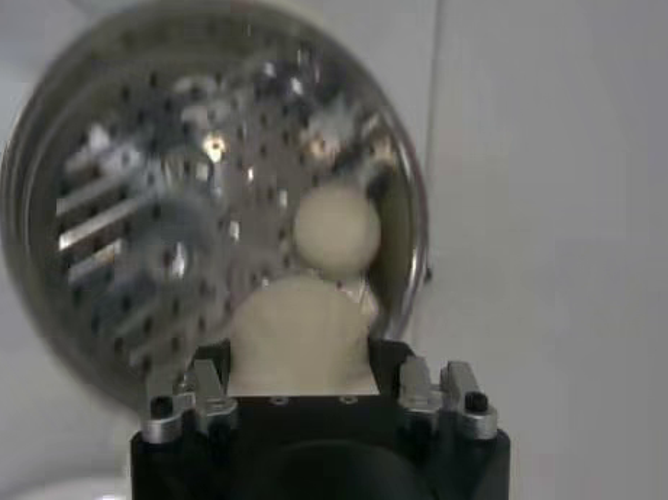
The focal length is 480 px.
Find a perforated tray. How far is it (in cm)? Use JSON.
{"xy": [161, 226], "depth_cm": 36.7}
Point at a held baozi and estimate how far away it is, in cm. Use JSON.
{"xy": [302, 336], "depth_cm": 22.9}
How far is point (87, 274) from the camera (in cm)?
34.2
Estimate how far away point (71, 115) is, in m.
0.337
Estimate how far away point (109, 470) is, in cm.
46.2
